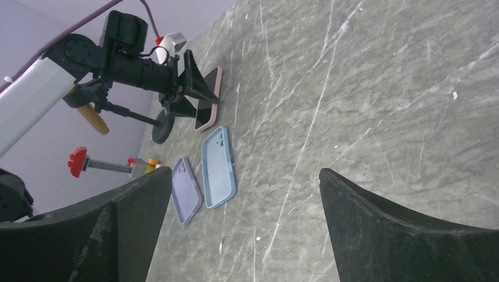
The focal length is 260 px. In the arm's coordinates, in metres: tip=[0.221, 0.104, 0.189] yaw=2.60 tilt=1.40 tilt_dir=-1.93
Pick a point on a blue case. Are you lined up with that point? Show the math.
Blue case: pixel (219, 182)
Where the gripper would land if lowered vertically: (376, 210)
Error right in the image ≈ -0.271 m
Error up in the image ≈ 0.086 m
Image right, in the arm's axes = (cos(yaw), sin(yaw)) = (cos(2.60), sin(2.60)) = (-0.857, 0.516)
Image up, in the arm's axes = (-sin(yaw), cos(yaw)) = (-0.516, -0.857)
Move = error right × image right + error up × image up = -0.271 × (-0.857, 0.516) + 0.086 × (-0.516, -0.857) = (0.188, -0.214) m
Goal = tip + move = (0.221, 0.104) + (0.188, -0.214) = (0.409, -0.110) m
Distance to move = √(0.188² + (-0.214)²) = 0.285 m
Lined up (within 0.02 m)? 0.285 ≥ 0.02, so no
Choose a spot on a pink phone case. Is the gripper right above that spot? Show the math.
Pink phone case: pixel (212, 120)
Where the gripper would land if lowered vertically: (376, 210)
Error right in the image ≈ -0.299 m
Error up in the image ≈ 0.225 m
Image right, in the arm's axes = (cos(yaw), sin(yaw)) = (cos(2.60), sin(2.60)) = (-0.857, 0.516)
Image up, in the arm's axes = (-sin(yaw), cos(yaw)) = (-0.516, -0.857)
Move = error right × image right + error up × image up = -0.299 × (-0.857, 0.516) + 0.225 × (-0.516, -0.857) = (0.140, -0.347) m
Goal = tip + move = (0.221, 0.104) + (0.140, -0.347) = (0.361, -0.243) m
Distance to move = √(0.140² + (-0.347)²) = 0.374 m
Lined up (within 0.02 m)? 0.374 ≥ 0.02, so no
